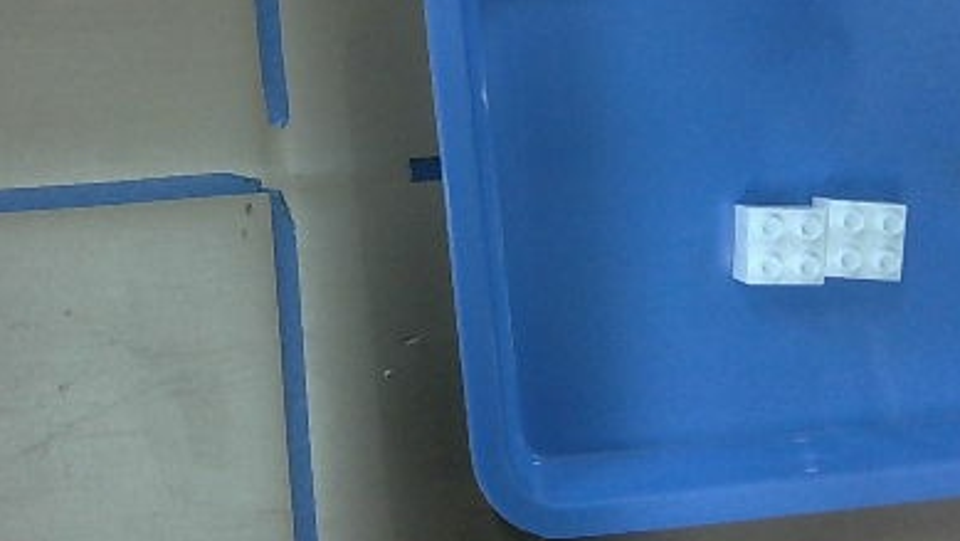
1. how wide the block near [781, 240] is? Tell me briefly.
4 centimetres wide.
